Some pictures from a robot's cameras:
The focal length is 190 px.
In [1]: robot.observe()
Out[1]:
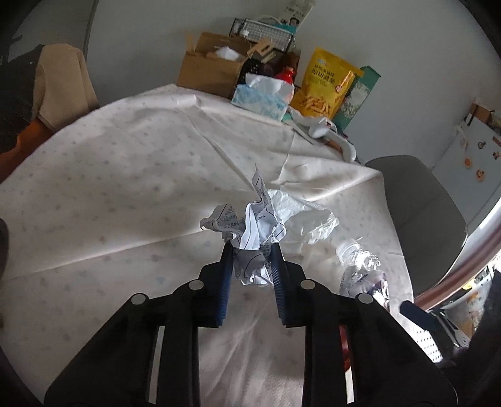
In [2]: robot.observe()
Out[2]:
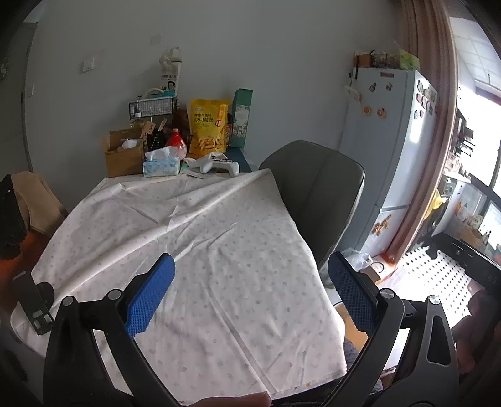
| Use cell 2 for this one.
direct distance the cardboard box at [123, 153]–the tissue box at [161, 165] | 175 mm |
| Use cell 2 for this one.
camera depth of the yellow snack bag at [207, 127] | 880 mm |
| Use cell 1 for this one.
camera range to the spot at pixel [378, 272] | 159 mm |
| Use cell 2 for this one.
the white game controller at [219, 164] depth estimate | 731 mm |
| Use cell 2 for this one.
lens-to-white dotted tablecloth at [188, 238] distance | 420 mm |
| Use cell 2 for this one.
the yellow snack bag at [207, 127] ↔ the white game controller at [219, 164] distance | 278 mm |
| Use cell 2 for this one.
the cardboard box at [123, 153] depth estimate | 613 mm |
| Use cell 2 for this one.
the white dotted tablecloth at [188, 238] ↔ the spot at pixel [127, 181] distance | 392 mm |
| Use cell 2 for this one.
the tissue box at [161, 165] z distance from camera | 651 mm |
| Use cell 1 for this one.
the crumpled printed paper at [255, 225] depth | 126 mm |
